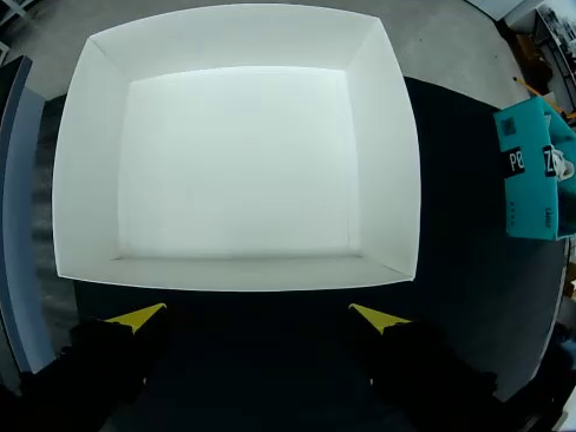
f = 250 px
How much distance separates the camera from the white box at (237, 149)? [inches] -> 13.4 inches
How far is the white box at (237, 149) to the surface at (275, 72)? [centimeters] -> 14.2 centimeters
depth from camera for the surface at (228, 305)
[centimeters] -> 34.1 centimeters
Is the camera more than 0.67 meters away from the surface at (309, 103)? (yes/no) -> No
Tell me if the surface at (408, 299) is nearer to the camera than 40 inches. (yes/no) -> Yes
